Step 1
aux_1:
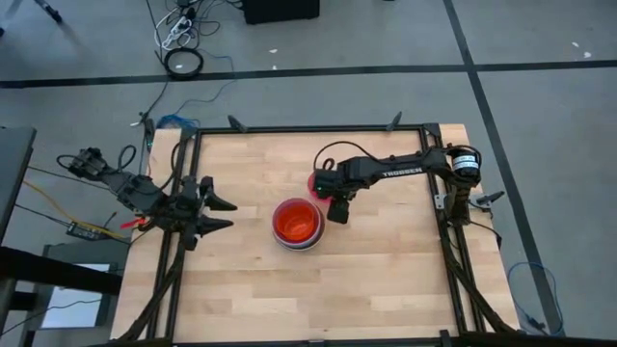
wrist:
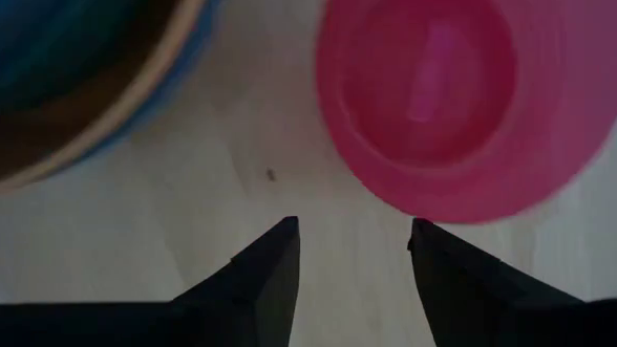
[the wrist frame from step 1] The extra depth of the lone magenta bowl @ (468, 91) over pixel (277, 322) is 90 mm.
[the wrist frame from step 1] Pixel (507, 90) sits 169 mm from the camera.
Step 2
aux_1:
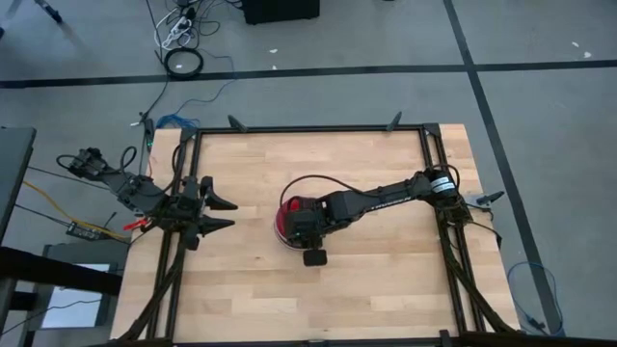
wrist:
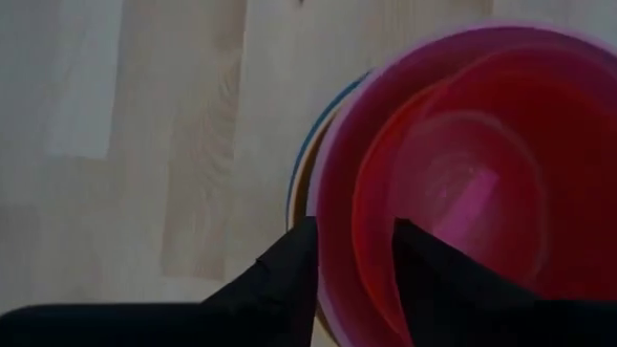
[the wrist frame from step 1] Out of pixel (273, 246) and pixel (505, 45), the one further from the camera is pixel (505, 45).
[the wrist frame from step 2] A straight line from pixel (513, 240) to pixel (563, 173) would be 35 mm long.
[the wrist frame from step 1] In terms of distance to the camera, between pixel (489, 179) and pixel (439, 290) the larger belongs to pixel (489, 179).
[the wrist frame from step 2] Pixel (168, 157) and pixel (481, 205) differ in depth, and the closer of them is pixel (481, 205).
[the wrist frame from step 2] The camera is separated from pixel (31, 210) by 239 mm.
